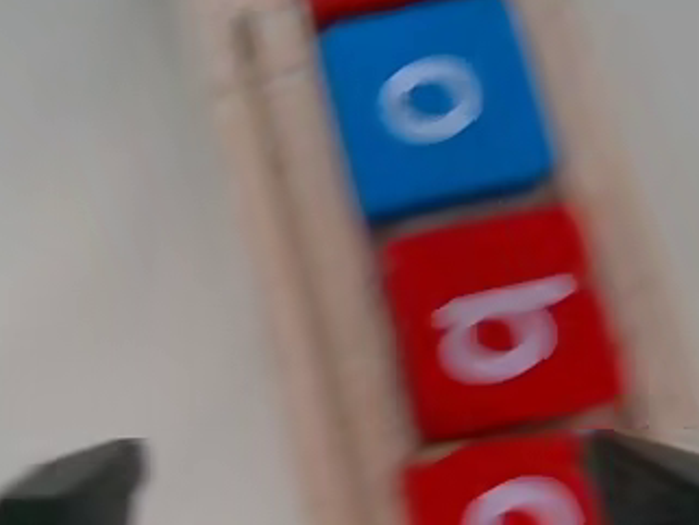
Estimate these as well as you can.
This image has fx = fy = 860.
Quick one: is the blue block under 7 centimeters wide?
yes

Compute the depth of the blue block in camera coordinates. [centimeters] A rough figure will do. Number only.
13

